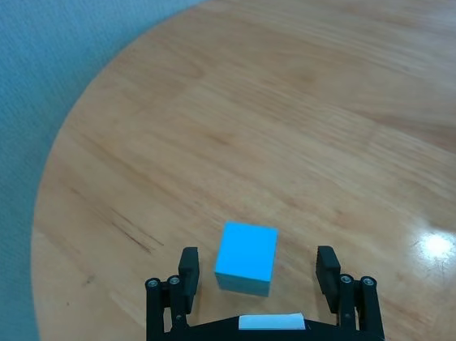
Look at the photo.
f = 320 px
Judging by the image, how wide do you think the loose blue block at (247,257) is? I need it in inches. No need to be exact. Around 1 in
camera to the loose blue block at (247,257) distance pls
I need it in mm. Around 169 mm
